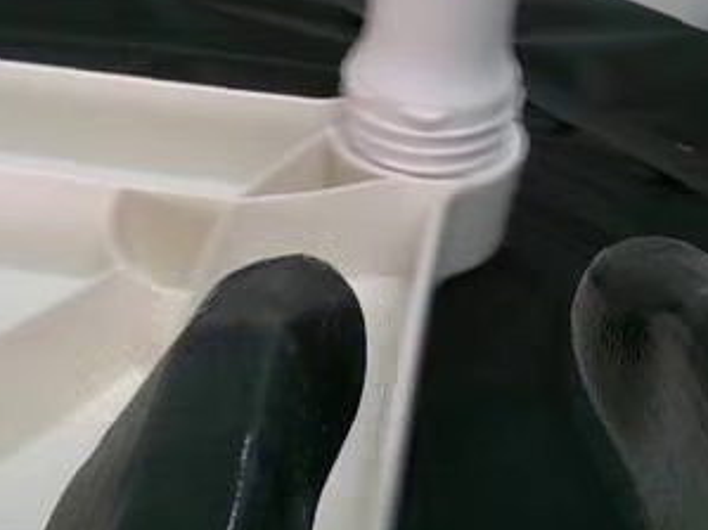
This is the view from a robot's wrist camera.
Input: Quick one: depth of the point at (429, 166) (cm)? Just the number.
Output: 25
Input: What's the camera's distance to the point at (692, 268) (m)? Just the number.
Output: 0.08
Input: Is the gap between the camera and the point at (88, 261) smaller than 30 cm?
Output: yep
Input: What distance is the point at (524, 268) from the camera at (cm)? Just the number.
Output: 27
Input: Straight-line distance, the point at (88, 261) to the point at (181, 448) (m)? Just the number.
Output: 0.20
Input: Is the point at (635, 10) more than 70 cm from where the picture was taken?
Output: nope
